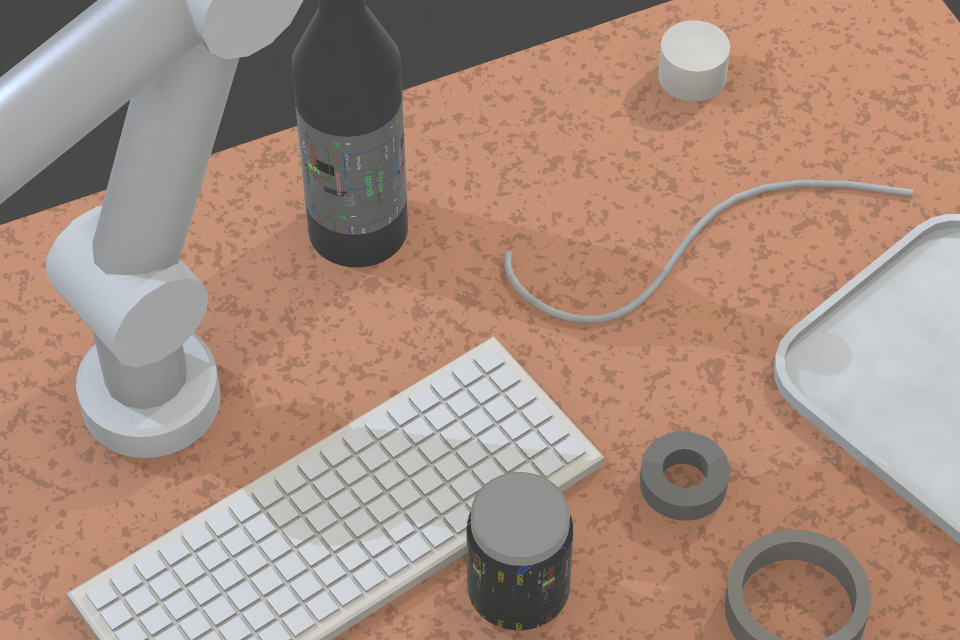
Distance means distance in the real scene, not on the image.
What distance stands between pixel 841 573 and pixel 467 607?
0.833 ft

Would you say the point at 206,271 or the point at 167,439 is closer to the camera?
the point at 167,439

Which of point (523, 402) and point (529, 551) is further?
point (523, 402)

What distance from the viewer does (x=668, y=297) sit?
1701 millimetres

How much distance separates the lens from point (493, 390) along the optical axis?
163.2cm

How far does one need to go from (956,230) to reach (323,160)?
486 mm

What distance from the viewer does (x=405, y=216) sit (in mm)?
1715

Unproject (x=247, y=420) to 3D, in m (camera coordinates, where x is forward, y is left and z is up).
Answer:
(1.637, 0.166, -0.072)

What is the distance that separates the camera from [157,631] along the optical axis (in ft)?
4.982

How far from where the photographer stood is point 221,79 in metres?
1.406

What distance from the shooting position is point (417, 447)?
160.7 cm

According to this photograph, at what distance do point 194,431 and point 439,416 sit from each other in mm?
173

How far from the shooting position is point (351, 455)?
160.1cm

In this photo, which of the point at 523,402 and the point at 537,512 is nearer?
the point at 537,512

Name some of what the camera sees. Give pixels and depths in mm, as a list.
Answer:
- jar (519, 551): 1458 mm

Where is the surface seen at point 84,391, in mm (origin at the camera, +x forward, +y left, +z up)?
(1610, 278, -50)

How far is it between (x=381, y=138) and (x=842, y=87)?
420 mm

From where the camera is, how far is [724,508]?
1593mm
